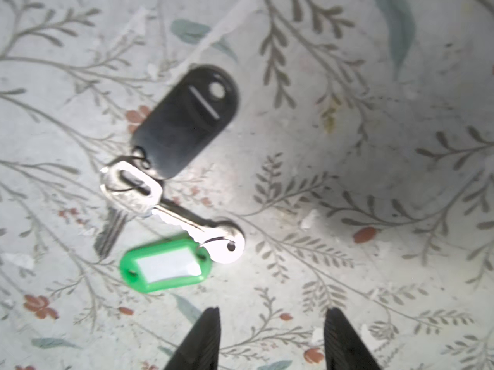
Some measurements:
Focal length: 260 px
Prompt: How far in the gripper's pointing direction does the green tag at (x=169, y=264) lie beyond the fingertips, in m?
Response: ~0.030 m

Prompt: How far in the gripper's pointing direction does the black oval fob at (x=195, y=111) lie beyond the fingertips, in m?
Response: ~0.035 m

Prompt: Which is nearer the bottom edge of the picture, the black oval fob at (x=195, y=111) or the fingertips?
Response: the fingertips

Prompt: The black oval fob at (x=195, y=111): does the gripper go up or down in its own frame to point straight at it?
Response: up

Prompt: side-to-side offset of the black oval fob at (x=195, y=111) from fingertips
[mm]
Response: left: 28 mm

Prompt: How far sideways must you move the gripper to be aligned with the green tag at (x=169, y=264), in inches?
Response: left: 1.9 in

